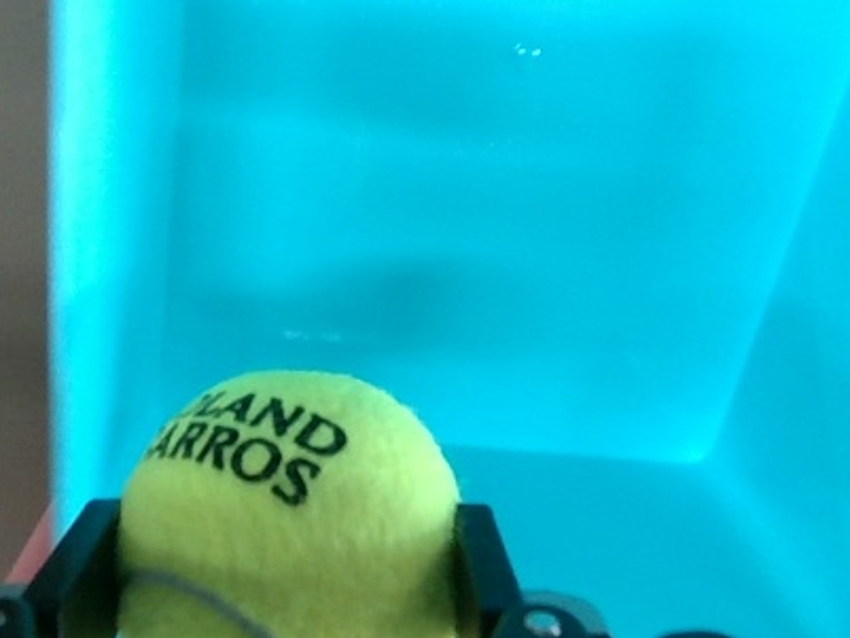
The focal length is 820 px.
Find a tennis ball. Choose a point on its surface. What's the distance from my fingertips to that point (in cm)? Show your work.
Where the fingertips would meet: at (294, 543), depth ~ 16.4 cm
Tennis ball: at (289, 611), depth ~ 12.1 cm
Forward = object depth - fingertip depth = 12.1 - 16.4 = -4.3 cm
Right of the fingertips ~ 0.2 cm
Down from the fingertips ~ -0.6 cm
Total distance = sqrt(forward**2 + right**2 + down**2) = sqrt((-4.3)**2 + 0.2**2 + (-0.6)**2) = 4.3 cm
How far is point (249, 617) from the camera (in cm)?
12.1
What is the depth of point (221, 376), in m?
0.31
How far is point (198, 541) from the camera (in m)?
0.13
